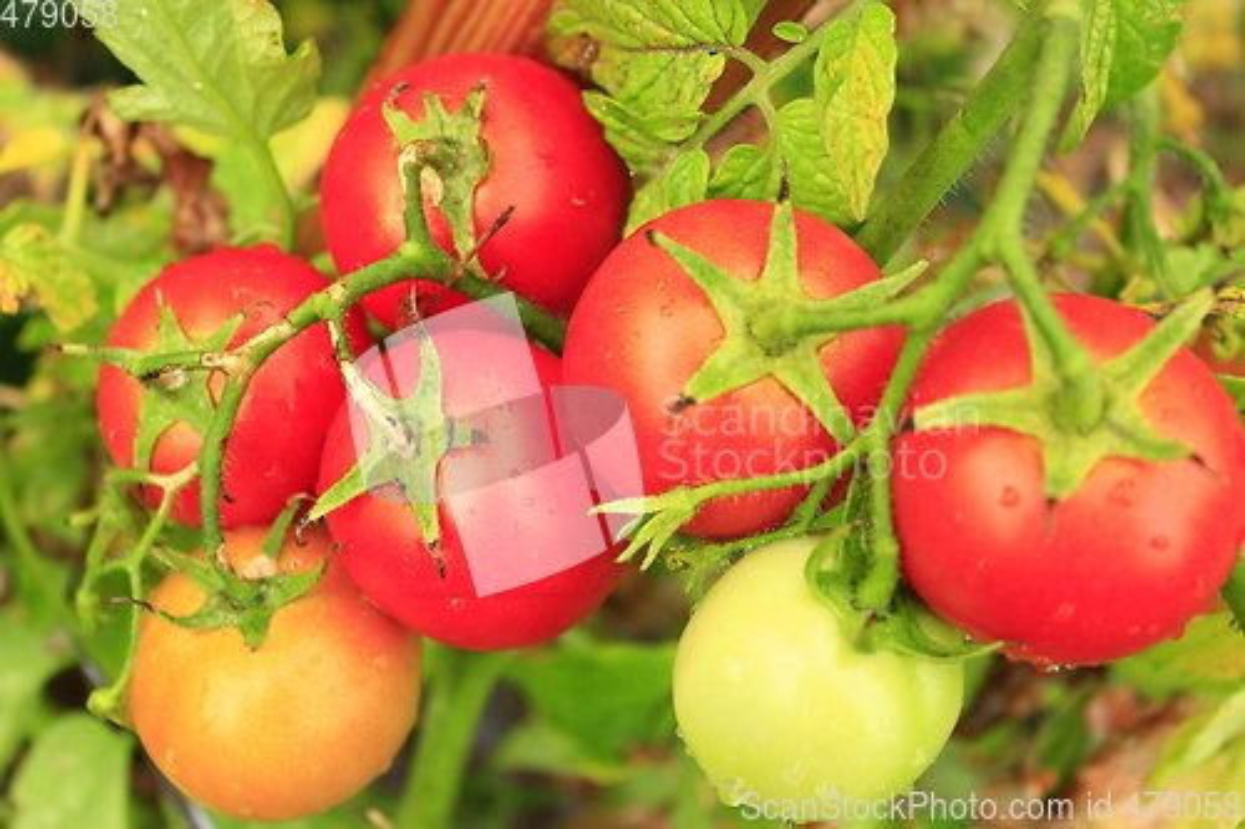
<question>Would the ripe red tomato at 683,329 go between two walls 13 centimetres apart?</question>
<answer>yes</answer>
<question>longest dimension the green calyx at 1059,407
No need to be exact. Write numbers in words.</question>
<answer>five centimetres</answer>
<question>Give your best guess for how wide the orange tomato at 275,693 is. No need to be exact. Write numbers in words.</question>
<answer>six centimetres</answer>
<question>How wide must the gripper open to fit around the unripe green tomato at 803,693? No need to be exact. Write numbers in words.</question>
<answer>five centimetres</answer>
